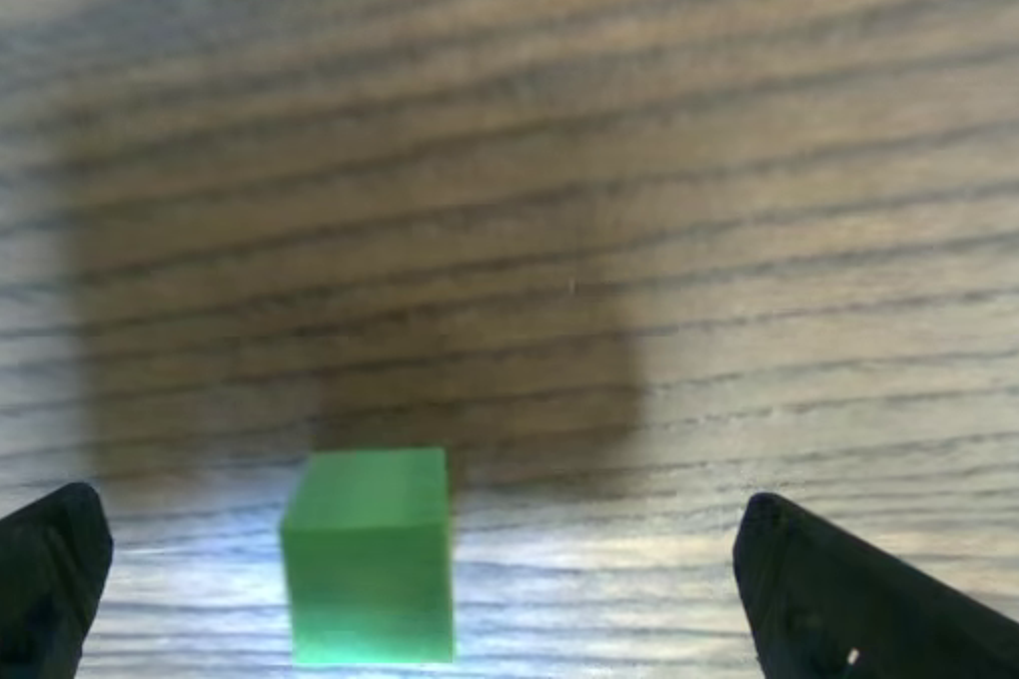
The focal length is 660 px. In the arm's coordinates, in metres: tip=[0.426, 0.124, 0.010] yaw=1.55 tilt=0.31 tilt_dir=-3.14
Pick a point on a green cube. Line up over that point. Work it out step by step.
Green cube: at (365, 531)
Where the gripper would land: (419, 526)
Offset right in the image ≈ -0.008 m
Offset up in the image ≈ 0.000 m
Image right, in the arm's axes = (cos(yaw), sin(yaw)) = (cos(1.55), sin(1.55)) = (0.021, 1.000)
Image up, in the arm's axes = (-sin(yaw), cos(yaw)) = (-1.000, 0.021)
Move = offset right * image right + offset up * image up = -0.008 * (0.021, 1.000) + 0.000 * (-1.000, 0.021) = (0.000, -0.008) m
Goal = tip + move = (0.426, 0.124) + (0.000, -0.008) = (0.426, 0.116) m
Length of the move = sqrt(0.000^2 + (-0.008)^2) = 0.008 m
Lined up before moving (within 0.02 m)? 0.008 < 0.02, so yes
